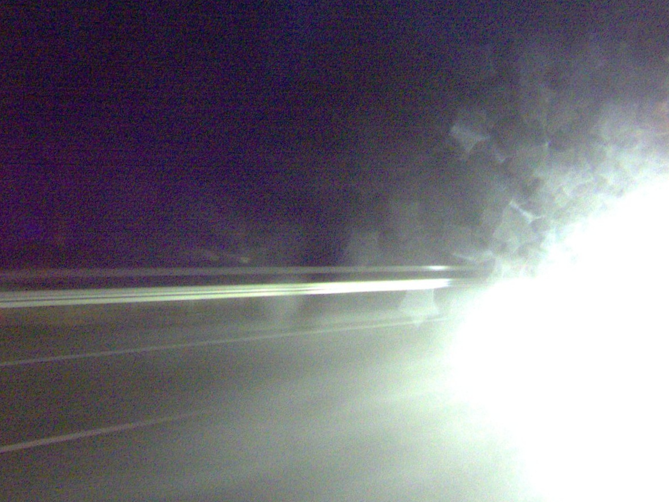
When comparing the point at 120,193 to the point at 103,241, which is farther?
the point at 120,193

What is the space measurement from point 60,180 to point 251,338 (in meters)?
21.8

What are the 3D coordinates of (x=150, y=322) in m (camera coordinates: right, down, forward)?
(-3.96, 1.49, 12.33)

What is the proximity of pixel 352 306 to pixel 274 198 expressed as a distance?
14397mm

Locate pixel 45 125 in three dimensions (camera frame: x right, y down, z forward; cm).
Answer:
(-1328, -558, 2658)

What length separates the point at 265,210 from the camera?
91.2 feet

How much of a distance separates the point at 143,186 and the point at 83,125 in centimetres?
518

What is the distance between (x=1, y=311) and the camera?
438 inches

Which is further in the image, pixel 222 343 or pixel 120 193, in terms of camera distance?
pixel 120 193

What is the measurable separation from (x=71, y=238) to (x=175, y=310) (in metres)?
12.9

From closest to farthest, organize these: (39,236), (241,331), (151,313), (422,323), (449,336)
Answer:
(449,336) → (241,331) → (422,323) → (151,313) → (39,236)

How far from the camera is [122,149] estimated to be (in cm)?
2686

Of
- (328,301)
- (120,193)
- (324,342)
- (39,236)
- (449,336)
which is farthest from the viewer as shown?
(120,193)

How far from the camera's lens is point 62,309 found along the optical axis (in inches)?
515

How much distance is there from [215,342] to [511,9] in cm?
886

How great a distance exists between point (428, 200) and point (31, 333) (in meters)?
28.3

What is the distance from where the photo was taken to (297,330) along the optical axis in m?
11.1

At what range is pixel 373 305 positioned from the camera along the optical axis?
16.7 metres

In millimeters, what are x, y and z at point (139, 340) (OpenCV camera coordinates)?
(-3310, 1463, 9746)

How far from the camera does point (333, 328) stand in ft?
37.4

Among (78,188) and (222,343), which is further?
(78,188)

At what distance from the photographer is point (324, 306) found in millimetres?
15723

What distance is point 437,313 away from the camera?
14201mm
